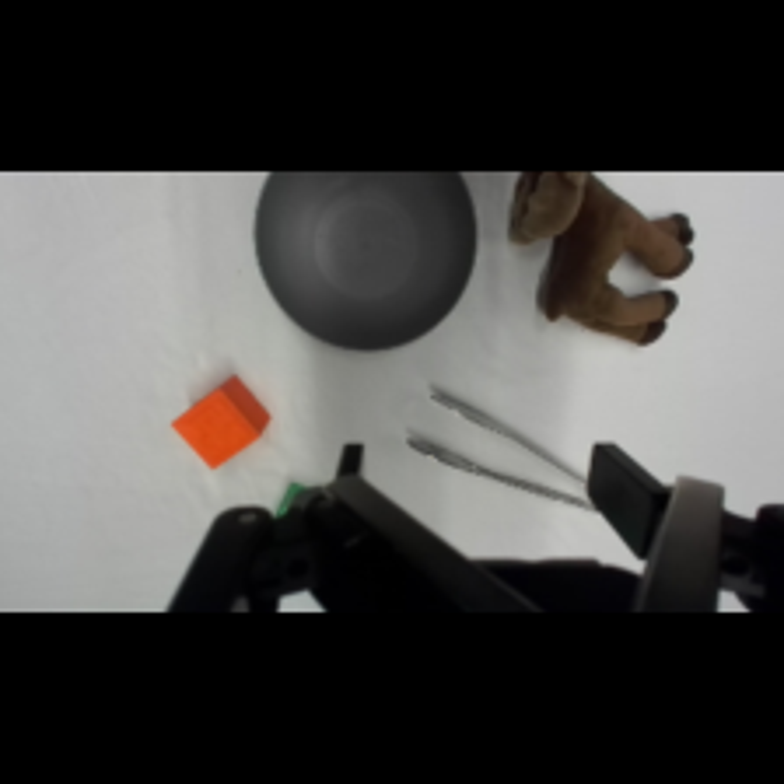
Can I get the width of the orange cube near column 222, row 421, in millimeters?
67
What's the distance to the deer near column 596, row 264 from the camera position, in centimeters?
36.4
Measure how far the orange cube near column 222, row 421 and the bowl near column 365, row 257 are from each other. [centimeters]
19.9
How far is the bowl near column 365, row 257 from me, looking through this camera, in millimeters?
393
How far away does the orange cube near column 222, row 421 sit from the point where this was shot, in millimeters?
377
